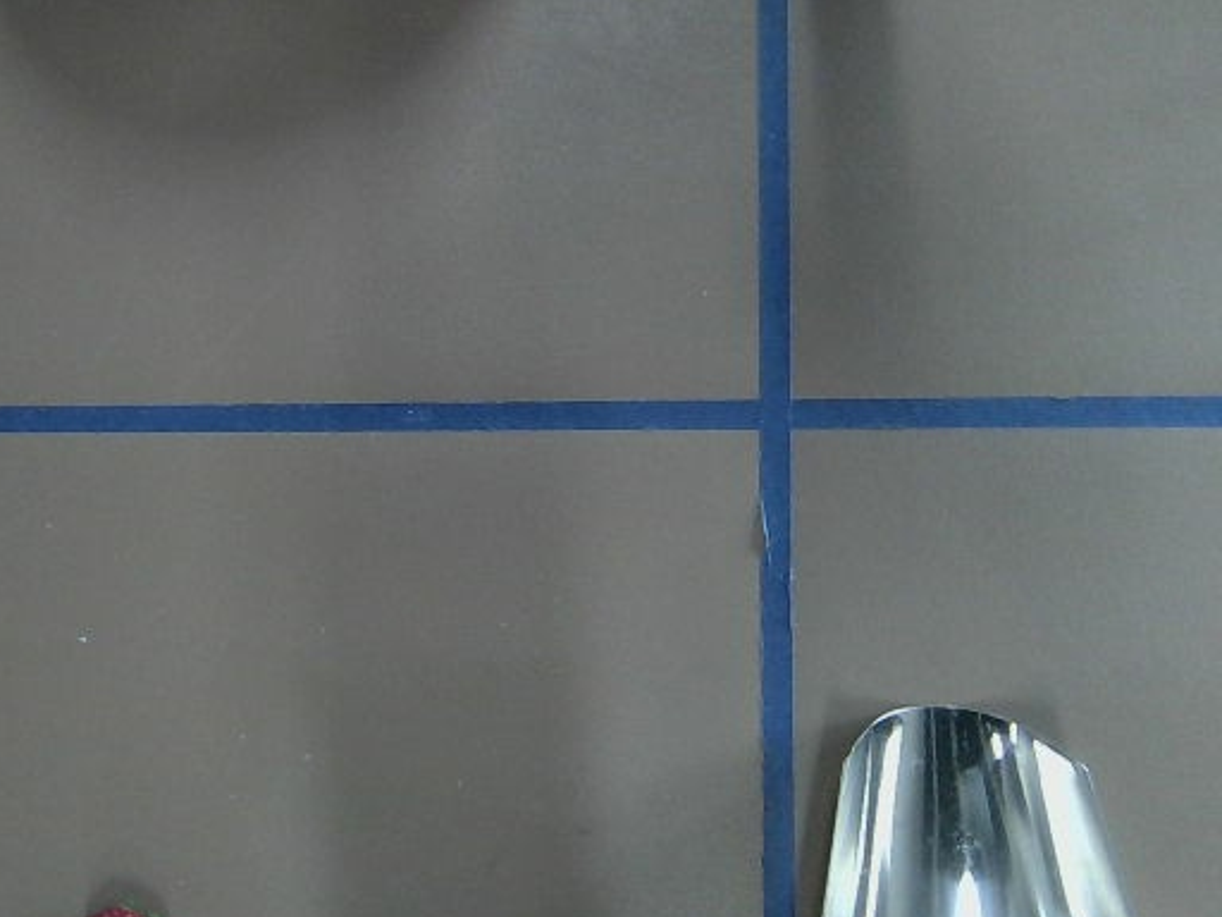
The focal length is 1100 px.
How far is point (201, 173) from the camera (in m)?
0.404
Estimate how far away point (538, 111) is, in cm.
38.8
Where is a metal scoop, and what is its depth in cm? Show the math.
Location: (974, 911)
Edges: (829, 865), (1111, 865)
Size in pixels = 1111 - 829 = 282 px
Actual size ≈ 8.3 cm
Distance = focal length × actual size / size in pixels = 1100 × 8.3 / 282 = 32.4 cm
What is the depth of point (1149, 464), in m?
0.352
